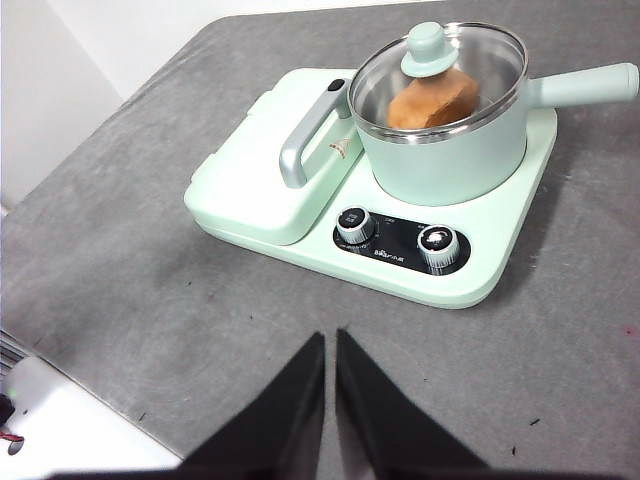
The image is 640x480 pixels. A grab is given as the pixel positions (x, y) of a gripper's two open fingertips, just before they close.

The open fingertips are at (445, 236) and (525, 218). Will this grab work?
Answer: No

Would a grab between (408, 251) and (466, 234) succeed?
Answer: Yes

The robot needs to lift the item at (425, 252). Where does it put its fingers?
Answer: [[409, 256], [471, 243]]

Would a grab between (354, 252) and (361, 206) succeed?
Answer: No

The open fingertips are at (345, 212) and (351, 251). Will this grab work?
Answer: Yes

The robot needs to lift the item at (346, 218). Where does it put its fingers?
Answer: [[329, 217], [390, 233]]

